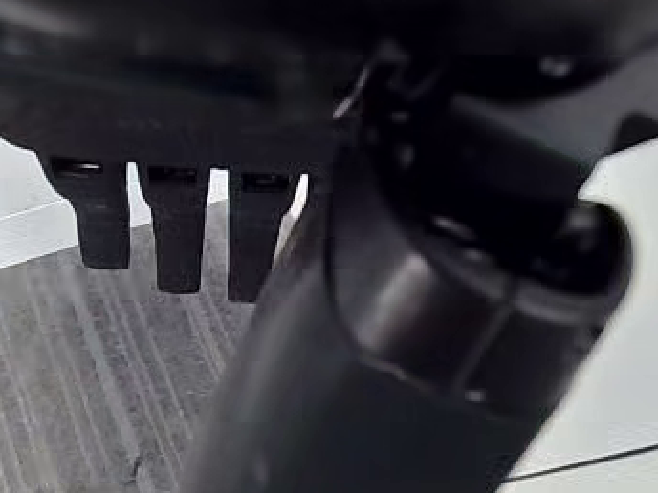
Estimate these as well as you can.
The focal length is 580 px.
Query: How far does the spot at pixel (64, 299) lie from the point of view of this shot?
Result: The camera is 64.5 cm from the spot at pixel (64, 299).
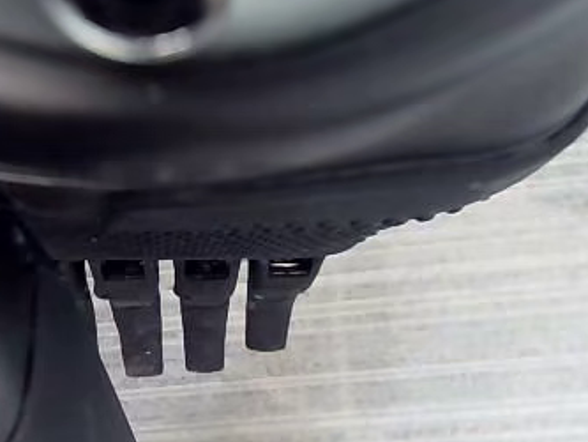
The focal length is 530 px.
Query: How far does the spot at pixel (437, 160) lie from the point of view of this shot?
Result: The camera is 7.0 cm from the spot at pixel (437, 160).
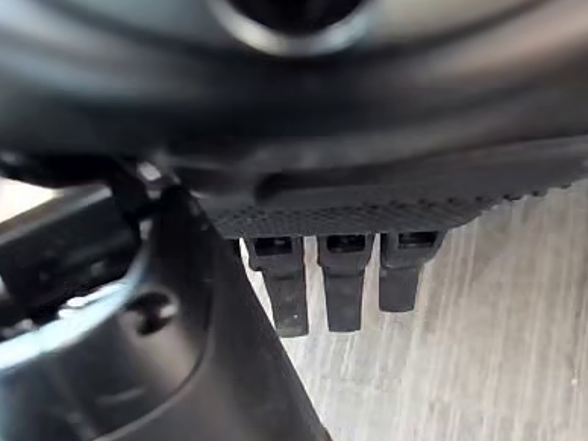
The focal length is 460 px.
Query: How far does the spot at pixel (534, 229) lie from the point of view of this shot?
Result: The camera is 63.0 cm from the spot at pixel (534, 229).
